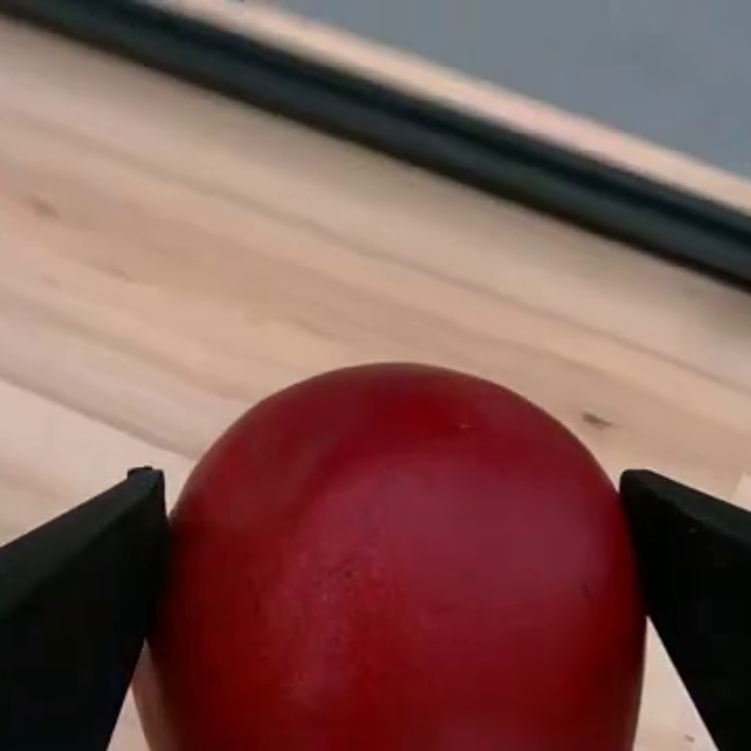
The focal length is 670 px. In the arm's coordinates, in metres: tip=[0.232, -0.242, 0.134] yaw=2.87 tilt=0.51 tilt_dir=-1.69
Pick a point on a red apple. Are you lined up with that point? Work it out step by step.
Red apple: pixel (397, 564)
Going straight down, the gripper lands at: (401, 494)
Error right in the picture ≈ -0.001 m
Error up in the picture ≈ -0.008 m
Picture right, in the arm's axes = (cos(yaw), sin(yaw)) = (cos(2.87), sin(2.87)) = (-0.963, 0.268)
Picture up, in the arm's axes = (-sin(yaw), cos(yaw)) = (-0.268, -0.963)
Move = error right × picture right + error up × picture up = -0.001 × (-0.963, 0.268) + (-0.008) × (-0.268, -0.963) = (0.003, 0.007) m
Target = tip + move = (0.232, -0.242) + (0.003, 0.007) = (0.235, -0.235) m
Distance to move = √(0.003² + 0.007²) = 0.008 m
Lined up (within 0.02 m)? 0.008 < 0.02, so yes
